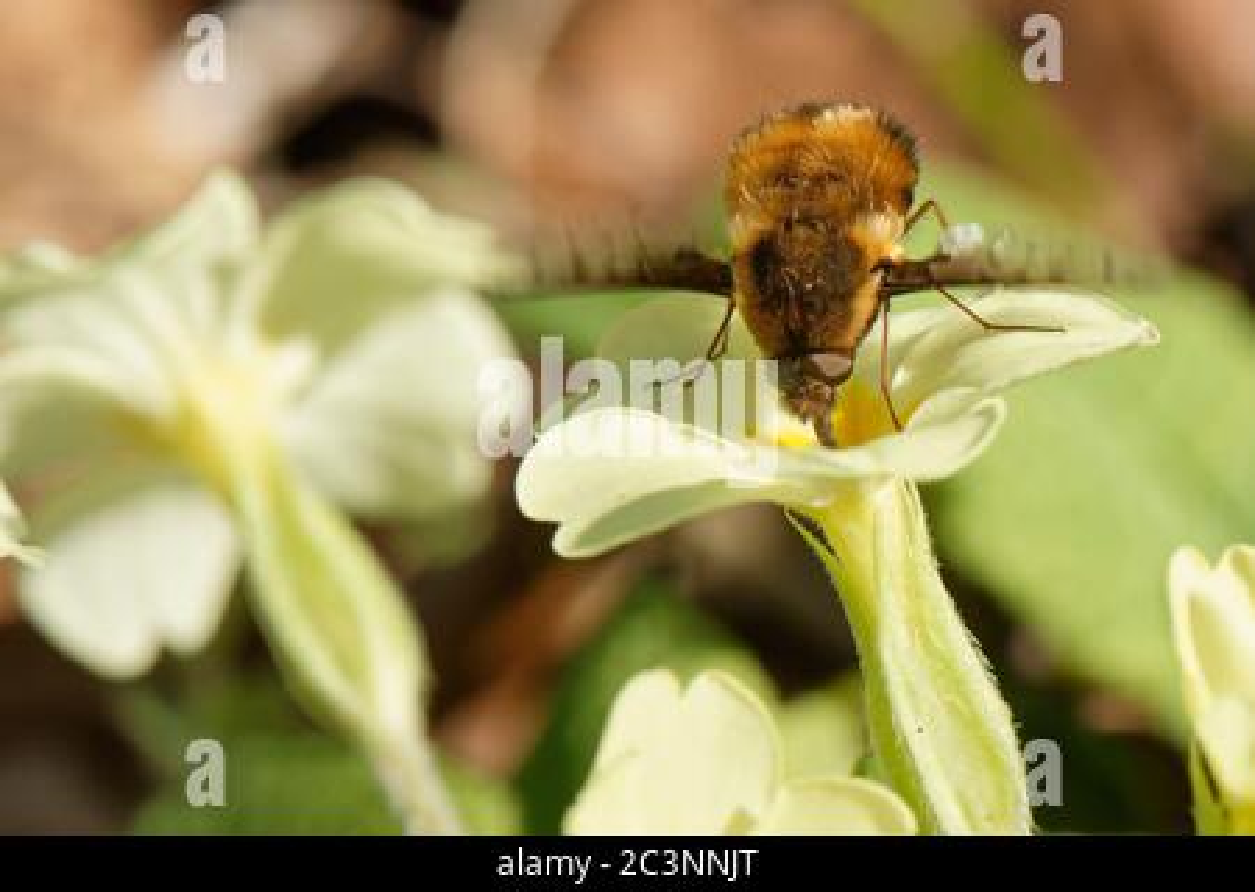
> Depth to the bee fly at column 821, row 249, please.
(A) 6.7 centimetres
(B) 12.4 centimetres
(B)
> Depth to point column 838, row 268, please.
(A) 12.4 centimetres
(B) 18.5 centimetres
(A)
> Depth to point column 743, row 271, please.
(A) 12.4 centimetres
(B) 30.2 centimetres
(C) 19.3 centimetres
(A)
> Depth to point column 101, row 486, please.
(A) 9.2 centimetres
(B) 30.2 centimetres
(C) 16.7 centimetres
(C)
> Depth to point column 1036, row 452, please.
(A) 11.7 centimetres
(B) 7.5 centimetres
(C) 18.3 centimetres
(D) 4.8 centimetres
(C)
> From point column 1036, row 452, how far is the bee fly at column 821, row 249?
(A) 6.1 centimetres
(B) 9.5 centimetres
(A)
